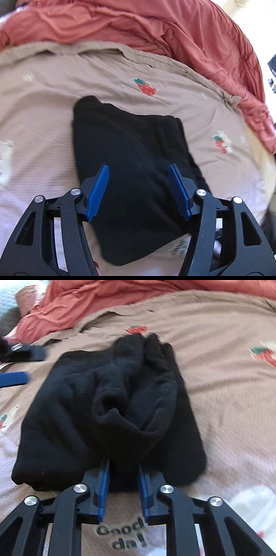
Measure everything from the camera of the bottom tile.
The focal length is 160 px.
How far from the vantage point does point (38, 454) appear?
13.4 cm

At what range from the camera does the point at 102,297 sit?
0.437 metres

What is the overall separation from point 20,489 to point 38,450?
100 millimetres

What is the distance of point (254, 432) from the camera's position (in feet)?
0.469

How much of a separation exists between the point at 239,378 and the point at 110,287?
1.616 ft

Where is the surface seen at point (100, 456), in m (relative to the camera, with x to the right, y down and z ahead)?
(-0.030, 0.032, 0.128)

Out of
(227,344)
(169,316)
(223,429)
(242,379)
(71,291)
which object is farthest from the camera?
(71,291)

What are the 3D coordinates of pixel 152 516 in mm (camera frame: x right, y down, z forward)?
(8, 45, 64)

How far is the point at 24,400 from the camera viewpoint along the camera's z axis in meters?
0.316

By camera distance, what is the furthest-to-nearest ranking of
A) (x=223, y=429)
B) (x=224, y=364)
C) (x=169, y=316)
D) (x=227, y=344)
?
(x=169, y=316) → (x=227, y=344) → (x=224, y=364) → (x=223, y=429)

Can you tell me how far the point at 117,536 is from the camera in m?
0.117

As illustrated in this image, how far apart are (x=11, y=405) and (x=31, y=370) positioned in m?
0.130

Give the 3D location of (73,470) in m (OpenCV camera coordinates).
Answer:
(-0.054, 0.044, 0.124)

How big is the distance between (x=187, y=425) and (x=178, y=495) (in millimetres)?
86

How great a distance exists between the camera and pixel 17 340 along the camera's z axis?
0.582 metres

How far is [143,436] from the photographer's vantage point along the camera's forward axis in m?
0.101

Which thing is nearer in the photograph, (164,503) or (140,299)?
(164,503)

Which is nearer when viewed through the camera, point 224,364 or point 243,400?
point 243,400

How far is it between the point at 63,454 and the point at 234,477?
158mm

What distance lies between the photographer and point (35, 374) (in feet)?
1.139

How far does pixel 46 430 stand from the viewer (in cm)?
14.5

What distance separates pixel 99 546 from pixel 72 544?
0.102m

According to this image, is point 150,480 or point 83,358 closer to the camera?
point 150,480
